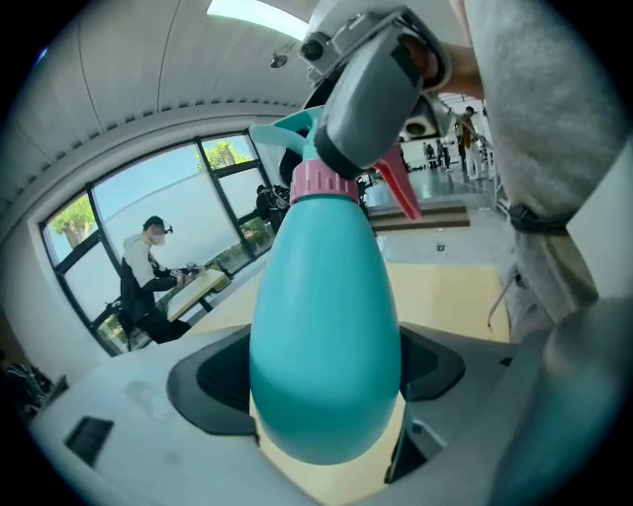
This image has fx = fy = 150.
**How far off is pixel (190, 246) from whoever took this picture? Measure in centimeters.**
181.3 cm

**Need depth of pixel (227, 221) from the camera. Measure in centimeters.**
223.1 cm

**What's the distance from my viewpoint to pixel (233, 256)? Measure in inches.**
91.7 in

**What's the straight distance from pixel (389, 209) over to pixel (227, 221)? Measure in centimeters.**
281.5 cm

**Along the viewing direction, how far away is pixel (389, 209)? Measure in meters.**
2.517 m

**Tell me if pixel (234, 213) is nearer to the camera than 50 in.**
Nope

